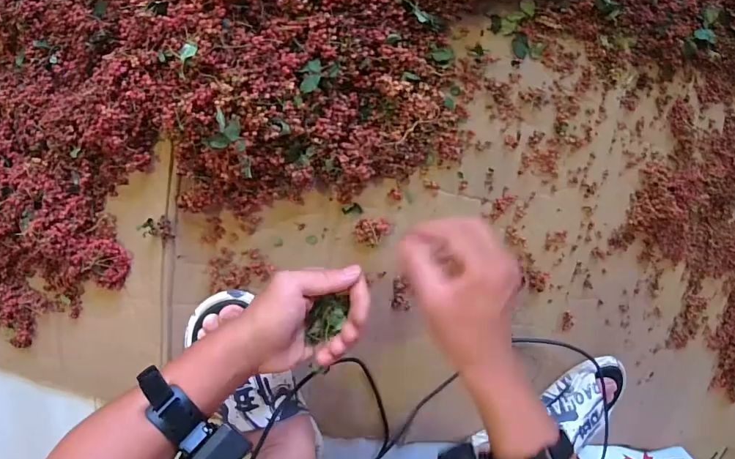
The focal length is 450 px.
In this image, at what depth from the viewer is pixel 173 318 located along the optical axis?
1.576 feet

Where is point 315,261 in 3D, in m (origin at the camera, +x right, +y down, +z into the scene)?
(-0.057, 0.035, 0.493)

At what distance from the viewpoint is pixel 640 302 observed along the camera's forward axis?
56.0 centimetres

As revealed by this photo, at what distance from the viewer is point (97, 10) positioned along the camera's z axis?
1.232ft

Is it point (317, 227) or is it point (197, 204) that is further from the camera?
point (317, 227)

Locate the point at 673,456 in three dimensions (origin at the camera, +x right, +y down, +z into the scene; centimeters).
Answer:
(60.2, 42.6, 64.9)

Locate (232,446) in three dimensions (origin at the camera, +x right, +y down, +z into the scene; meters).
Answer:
(-0.109, 0.170, 0.317)

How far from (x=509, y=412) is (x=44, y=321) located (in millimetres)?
560

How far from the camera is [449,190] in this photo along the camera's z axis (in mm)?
485

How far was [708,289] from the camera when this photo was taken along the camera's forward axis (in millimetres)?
558

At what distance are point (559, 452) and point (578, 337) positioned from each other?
295 millimetres

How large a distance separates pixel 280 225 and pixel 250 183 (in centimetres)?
6.1

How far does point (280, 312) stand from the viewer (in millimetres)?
346

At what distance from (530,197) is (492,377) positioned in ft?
0.823

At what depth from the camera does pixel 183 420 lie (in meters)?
0.308

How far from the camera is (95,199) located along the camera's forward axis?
1.438 ft

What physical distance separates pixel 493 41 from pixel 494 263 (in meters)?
0.260

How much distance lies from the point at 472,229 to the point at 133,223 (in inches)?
14.13

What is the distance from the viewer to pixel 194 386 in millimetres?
320
